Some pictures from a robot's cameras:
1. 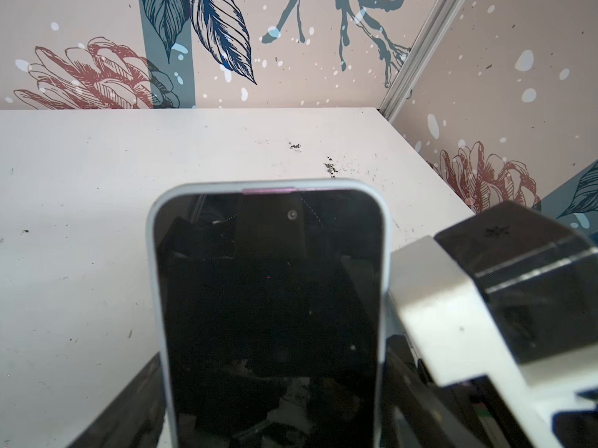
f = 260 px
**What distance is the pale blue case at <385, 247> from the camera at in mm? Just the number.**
80

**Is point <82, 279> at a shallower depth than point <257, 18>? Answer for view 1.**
yes

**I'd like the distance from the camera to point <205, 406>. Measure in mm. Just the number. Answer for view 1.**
81

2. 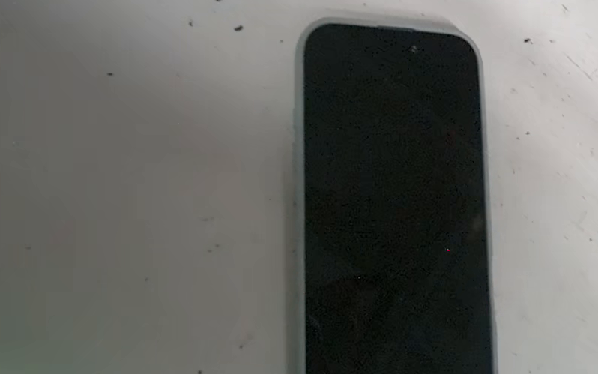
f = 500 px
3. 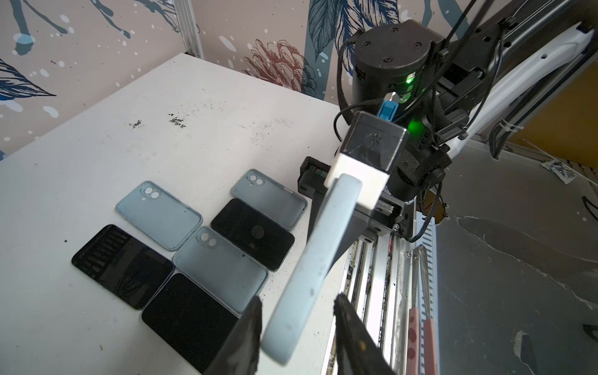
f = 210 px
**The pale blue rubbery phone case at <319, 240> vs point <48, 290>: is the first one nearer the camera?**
yes

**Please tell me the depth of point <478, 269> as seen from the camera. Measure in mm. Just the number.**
395

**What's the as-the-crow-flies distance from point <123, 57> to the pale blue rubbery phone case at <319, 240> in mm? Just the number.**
791

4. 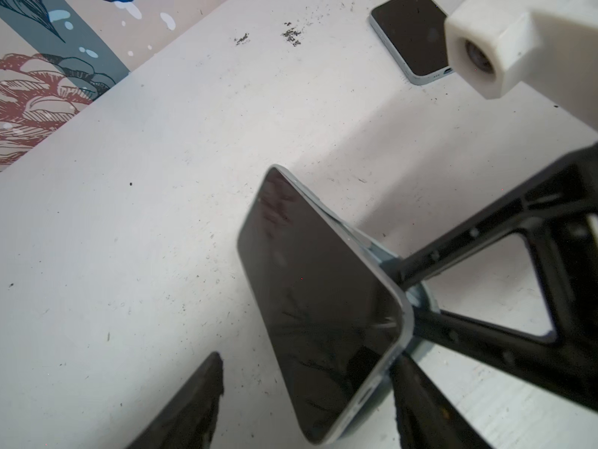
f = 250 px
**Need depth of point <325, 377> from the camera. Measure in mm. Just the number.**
109

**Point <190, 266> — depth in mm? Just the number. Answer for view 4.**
268

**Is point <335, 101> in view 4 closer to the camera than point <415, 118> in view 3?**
no

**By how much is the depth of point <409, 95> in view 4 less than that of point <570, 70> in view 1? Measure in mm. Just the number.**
211

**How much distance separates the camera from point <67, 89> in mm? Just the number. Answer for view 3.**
498

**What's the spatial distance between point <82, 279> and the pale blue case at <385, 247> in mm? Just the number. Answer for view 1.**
355

